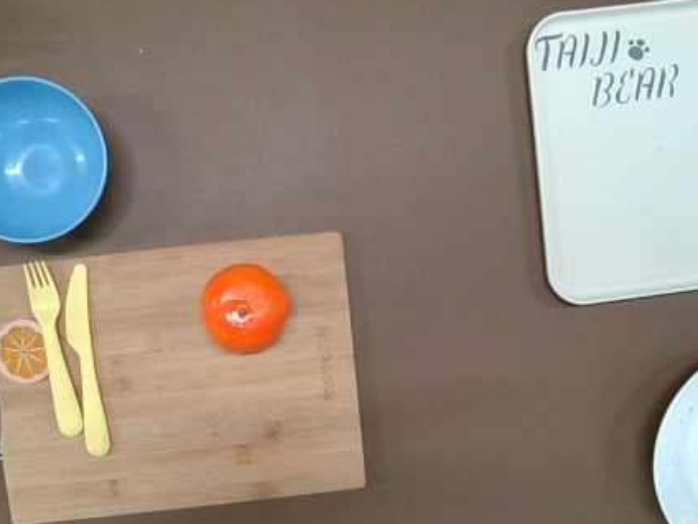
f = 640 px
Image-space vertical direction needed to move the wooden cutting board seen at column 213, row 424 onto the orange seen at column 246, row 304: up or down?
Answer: Up.
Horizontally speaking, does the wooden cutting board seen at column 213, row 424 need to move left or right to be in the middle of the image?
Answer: Right.
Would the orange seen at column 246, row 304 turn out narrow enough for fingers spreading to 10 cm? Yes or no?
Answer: Yes.
